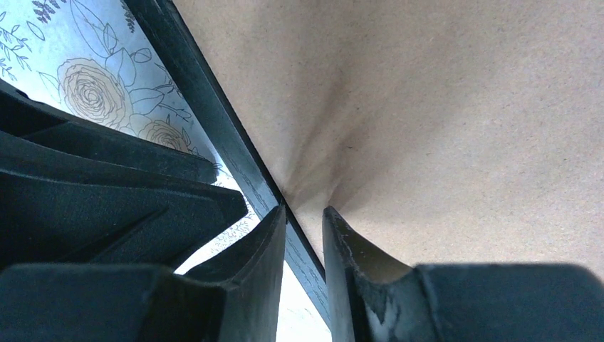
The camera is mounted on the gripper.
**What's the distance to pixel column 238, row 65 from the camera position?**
I'd say 0.125 meters.

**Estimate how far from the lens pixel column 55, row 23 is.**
It's about 0.139 meters away.

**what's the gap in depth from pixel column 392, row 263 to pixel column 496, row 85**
Around 0.033 meters, I think.

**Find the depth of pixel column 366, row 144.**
Close to 0.131 meters.

